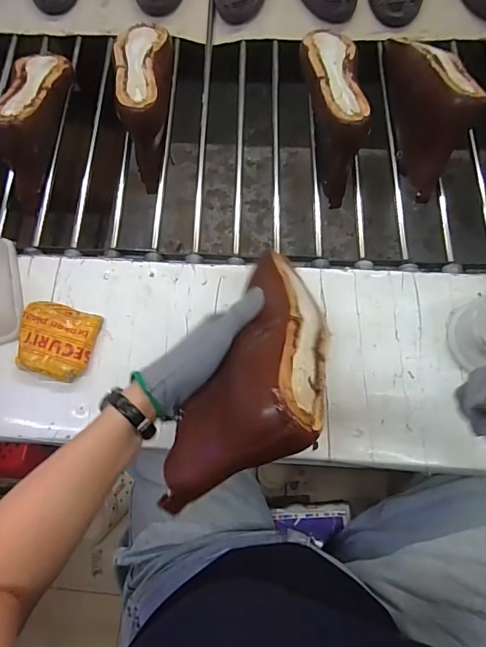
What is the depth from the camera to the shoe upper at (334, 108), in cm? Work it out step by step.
Opposite edges: (312, 31), (340, 206)
Physical span across the view ≈ 26.8 cm
Span in pixels = √((340 - 312)² + (206 - 31)²) = 177 px
Focal length ≈ 430 px
Distance = focal length · physical span / span in pixels = 430 · 26.8 / 177 = 65.1 cm
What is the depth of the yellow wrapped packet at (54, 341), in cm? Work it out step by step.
Opposite edges: (18, 330), (92, 352)
Physical span across the view ≈ 9.3 cm
Span in pixels = √((92 - 18)² + (352 - 330)²) = 77 px
Distance = focal length · physical span / span in pixels = 430 · 9.3 / 77 = 51.9 cm
